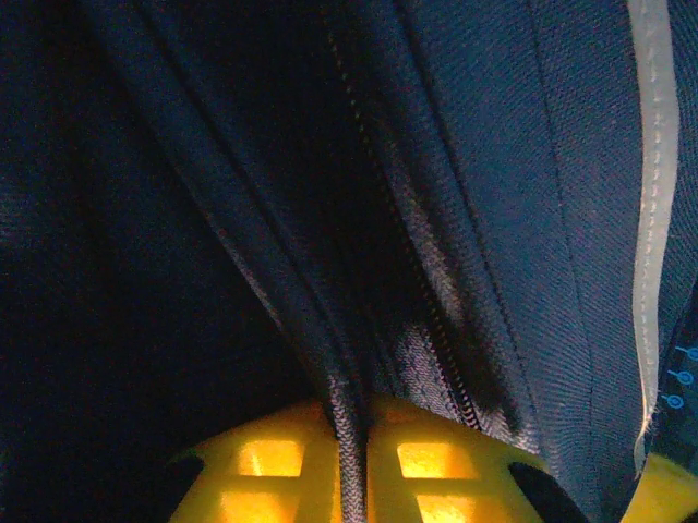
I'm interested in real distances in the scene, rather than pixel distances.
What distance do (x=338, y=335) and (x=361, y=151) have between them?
3.2 centimetres

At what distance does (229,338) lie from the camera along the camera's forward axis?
3.09 inches

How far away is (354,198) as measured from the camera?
0.256 ft

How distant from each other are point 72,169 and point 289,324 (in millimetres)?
43

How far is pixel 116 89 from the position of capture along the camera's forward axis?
0.065 metres

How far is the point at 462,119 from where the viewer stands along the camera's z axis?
72 mm

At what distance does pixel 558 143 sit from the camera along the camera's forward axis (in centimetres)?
8.3

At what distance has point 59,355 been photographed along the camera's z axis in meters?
0.070

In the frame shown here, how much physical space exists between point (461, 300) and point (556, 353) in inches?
1.27

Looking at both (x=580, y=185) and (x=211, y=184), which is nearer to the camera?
(x=211, y=184)

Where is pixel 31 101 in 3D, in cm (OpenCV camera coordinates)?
(-4.7, -2.3, 6.1)

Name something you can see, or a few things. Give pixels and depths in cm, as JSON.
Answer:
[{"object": "bag", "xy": [524, 163], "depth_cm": 8.2}]

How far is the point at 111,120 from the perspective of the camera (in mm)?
66

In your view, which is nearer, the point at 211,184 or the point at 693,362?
the point at 211,184

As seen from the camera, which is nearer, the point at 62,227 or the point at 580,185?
the point at 62,227

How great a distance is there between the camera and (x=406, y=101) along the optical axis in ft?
0.224

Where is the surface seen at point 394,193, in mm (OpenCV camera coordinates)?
(8, -12, 76)

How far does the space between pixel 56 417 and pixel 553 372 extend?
9.9cm
